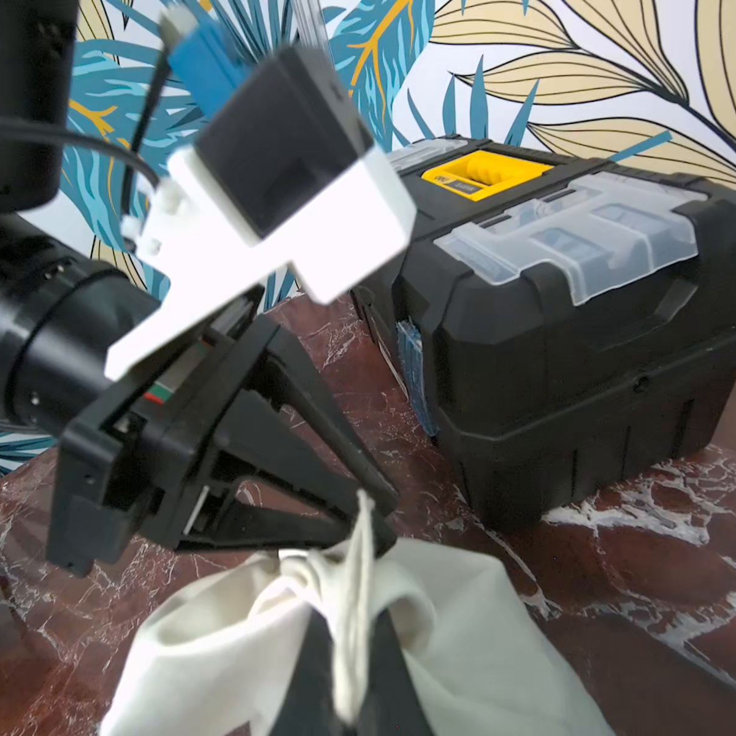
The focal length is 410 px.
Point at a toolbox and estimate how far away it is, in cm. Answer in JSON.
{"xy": [571, 313], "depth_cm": 21.0}
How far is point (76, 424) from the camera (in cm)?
10.0
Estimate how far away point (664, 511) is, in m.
0.286
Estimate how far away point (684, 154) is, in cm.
42.2
